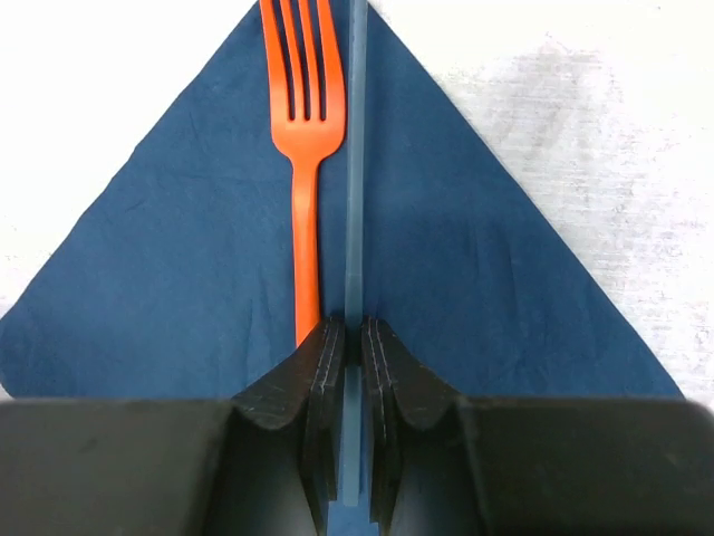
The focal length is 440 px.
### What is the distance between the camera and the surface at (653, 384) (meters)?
I'd say 0.145 m.

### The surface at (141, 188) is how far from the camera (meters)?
The camera is 0.148 m from the surface at (141, 188).

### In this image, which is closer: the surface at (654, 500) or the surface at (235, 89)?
Pretty sure it's the surface at (654, 500).

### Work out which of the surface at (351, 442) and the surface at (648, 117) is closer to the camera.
the surface at (648, 117)

